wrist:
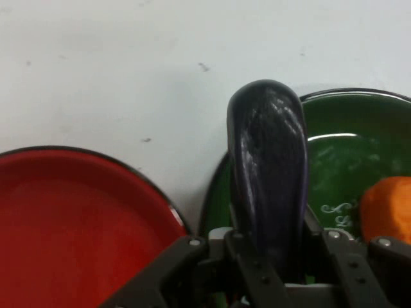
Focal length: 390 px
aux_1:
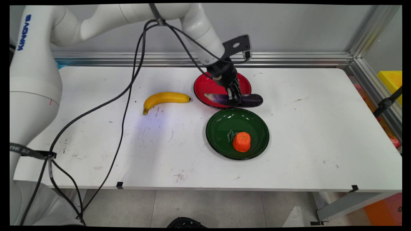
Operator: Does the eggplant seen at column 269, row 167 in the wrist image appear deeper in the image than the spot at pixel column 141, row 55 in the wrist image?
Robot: no
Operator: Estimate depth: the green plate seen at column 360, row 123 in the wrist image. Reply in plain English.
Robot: About 31.1 cm.
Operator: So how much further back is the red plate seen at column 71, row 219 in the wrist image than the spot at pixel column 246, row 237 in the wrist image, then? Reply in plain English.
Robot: The red plate seen at column 71, row 219 in the wrist image is farther by 17.3 cm.
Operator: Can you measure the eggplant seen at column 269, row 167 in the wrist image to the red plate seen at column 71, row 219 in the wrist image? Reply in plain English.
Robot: 21.0 cm or so.
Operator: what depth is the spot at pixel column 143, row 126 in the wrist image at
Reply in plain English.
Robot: 32.7 cm, roughly.
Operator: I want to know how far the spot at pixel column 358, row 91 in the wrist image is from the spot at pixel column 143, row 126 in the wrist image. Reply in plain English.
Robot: 17.2 cm or so.
